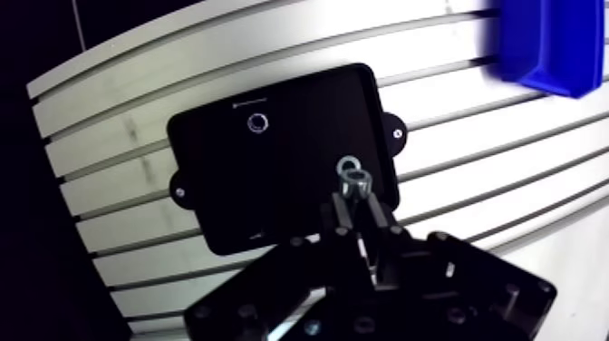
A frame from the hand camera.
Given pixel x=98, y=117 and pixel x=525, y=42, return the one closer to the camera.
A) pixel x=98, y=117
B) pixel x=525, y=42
B
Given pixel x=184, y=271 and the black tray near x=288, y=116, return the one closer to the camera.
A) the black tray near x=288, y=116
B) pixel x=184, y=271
A
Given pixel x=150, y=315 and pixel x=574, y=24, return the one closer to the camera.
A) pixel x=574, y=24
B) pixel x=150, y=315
A
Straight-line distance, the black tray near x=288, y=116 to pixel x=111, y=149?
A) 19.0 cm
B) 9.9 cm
A
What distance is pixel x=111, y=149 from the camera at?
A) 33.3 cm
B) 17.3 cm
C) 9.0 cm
A
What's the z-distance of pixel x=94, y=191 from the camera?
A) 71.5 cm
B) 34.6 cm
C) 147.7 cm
B
